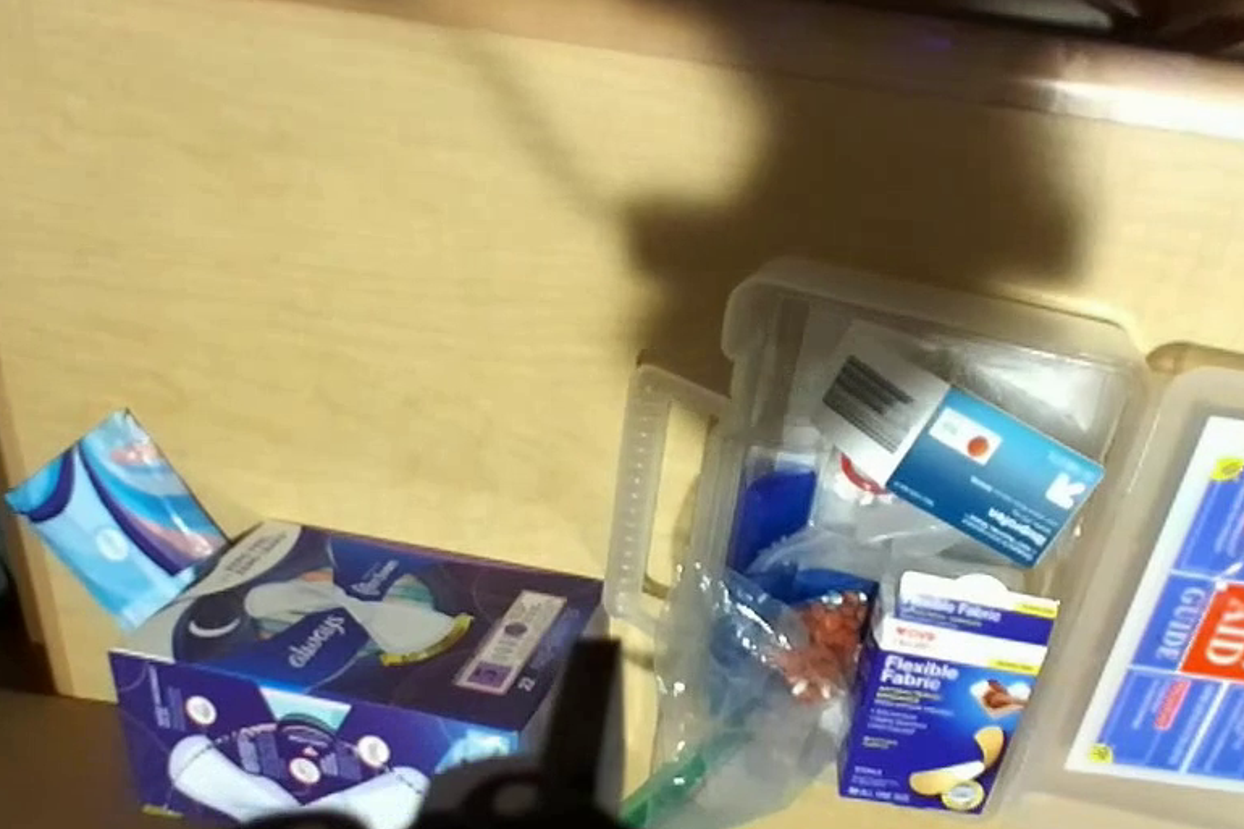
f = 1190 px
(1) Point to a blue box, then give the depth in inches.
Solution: <941, 715>, 21.6 in
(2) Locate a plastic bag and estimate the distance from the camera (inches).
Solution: <748, 703>, 21.8 in
